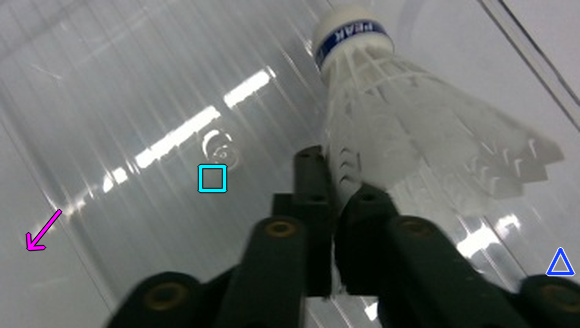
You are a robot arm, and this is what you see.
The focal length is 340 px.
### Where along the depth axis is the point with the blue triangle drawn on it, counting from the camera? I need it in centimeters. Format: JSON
{"estimate_cm": 13.8}

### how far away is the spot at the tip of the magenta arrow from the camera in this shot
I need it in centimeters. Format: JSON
{"estimate_cm": 15.2}

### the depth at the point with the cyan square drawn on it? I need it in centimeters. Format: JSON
{"estimate_cm": 14.9}

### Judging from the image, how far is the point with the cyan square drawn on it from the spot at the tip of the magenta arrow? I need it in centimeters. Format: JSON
{"estimate_cm": 8.8}

